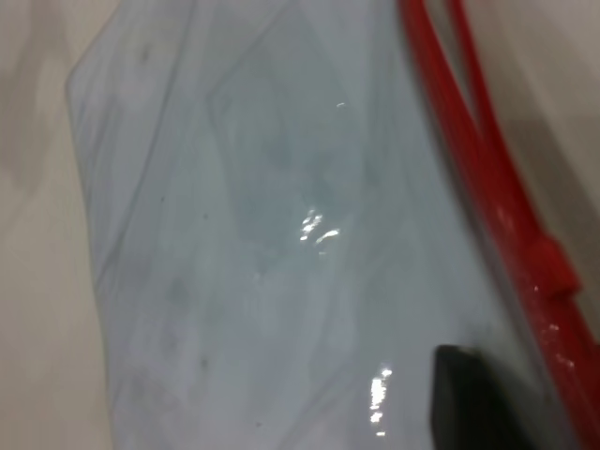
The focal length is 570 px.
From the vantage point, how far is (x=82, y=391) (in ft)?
0.974

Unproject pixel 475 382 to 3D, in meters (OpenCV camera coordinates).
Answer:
(0.033, 0.028, 0.106)

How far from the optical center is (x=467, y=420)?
9.5cm

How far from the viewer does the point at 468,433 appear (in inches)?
3.58

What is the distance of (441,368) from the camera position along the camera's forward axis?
0.392 ft

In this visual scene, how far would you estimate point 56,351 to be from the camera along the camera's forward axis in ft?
1.068

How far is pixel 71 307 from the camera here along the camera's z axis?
1.033 ft

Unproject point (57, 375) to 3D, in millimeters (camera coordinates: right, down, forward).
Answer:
(-133, 82, 322)

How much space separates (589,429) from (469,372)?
30mm

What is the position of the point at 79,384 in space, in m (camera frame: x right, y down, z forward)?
(-0.113, 0.081, 0.302)

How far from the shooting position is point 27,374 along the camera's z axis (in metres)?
0.348

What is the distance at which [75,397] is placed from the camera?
0.995 feet

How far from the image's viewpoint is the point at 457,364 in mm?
113

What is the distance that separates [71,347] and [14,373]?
0.248 ft
